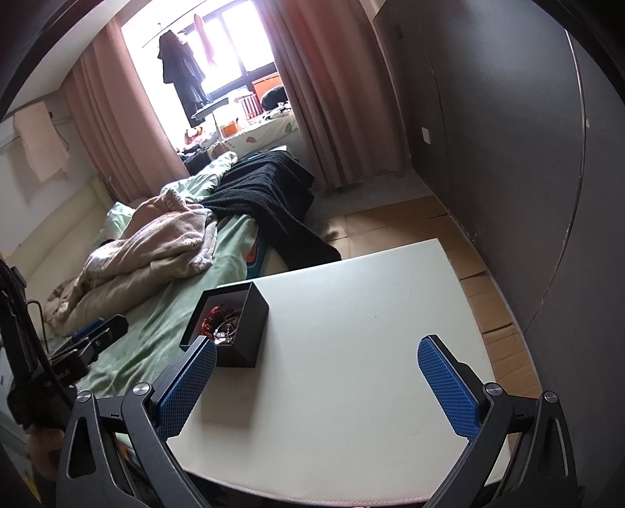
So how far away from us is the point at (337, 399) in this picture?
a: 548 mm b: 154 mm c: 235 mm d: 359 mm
c
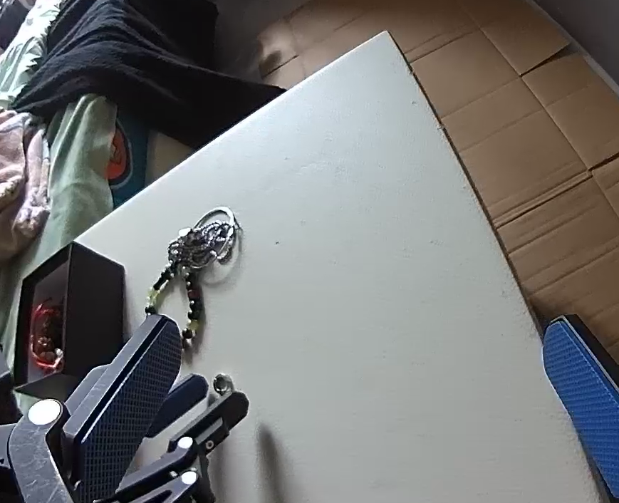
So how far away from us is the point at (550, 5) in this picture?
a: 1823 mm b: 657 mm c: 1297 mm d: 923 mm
b
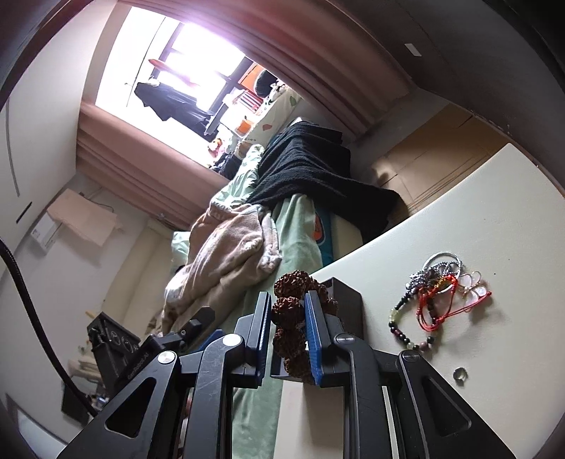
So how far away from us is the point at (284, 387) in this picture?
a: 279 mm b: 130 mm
a
